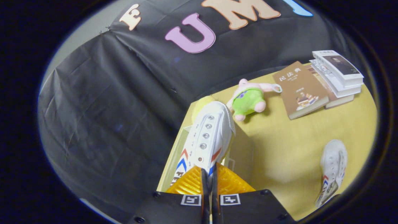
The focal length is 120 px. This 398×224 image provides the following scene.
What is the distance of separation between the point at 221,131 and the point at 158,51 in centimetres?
91.8

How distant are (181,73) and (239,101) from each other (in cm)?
63.7

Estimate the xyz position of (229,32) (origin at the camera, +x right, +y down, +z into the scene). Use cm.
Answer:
(15.7, -54.5, 51.3)

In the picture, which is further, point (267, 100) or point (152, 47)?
point (152, 47)

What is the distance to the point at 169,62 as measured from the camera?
0.825 metres

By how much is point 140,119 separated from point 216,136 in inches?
31.17

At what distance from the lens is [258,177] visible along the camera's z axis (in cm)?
25.9

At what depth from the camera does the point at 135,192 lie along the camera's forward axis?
53.0cm

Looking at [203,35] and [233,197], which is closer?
[233,197]

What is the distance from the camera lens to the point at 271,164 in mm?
262

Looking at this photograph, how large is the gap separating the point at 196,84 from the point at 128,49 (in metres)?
0.776

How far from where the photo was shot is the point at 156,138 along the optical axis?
2.726 ft

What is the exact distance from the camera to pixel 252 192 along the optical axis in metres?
0.059

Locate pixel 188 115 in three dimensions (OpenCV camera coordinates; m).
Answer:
(-0.073, 0.029, 0.804)

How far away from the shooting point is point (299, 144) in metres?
0.233

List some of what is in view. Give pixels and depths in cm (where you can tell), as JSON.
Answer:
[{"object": "white canvas shoe", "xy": [208, 135], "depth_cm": 14.3}, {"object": "brown book", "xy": [301, 90], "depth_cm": 27.5}, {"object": "clear storage box", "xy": [241, 153]}, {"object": "yellow table", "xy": [292, 146], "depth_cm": 24.7}]

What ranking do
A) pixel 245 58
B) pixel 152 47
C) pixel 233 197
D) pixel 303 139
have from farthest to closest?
1. pixel 152 47
2. pixel 245 58
3. pixel 303 139
4. pixel 233 197

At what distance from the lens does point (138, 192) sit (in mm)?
543
